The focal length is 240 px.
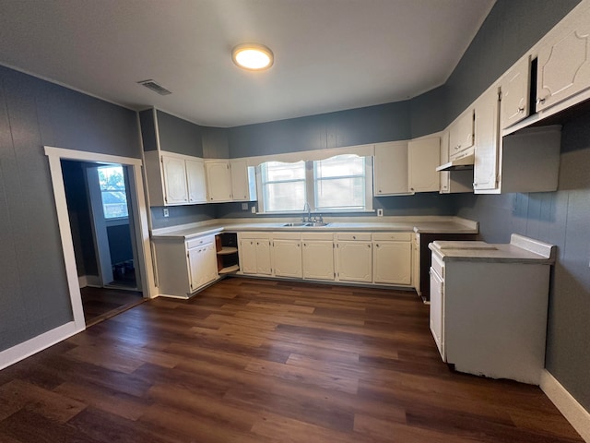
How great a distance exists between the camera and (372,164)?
148 inches

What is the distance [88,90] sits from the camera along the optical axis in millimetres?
2783

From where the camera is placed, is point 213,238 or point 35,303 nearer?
point 35,303

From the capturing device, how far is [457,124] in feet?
8.05

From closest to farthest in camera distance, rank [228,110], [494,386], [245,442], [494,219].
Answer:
[245,442], [494,386], [494,219], [228,110]

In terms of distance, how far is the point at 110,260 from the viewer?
13.8ft

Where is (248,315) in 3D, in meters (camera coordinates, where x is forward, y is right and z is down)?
(2.90, -0.57, 1.14)

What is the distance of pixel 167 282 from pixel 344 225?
2.82 metres

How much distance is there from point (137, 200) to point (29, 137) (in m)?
1.23

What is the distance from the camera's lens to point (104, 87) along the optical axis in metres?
2.72

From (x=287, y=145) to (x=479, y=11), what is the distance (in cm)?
278

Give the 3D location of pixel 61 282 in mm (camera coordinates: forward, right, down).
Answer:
(2574, -2525, 662)

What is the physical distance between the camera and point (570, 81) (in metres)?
1.04

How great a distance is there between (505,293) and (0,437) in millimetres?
3434

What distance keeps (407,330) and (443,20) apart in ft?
9.11

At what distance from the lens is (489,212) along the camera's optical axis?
2.31 m

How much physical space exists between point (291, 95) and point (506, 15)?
2171 millimetres

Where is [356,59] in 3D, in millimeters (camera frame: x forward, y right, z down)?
(2414, 621, -1639)

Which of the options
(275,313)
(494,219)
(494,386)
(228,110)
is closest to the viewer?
(494,386)

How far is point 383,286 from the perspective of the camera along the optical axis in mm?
3461

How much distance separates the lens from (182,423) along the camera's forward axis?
4.98 feet

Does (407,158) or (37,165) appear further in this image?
(407,158)

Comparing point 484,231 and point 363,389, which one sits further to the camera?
point 484,231
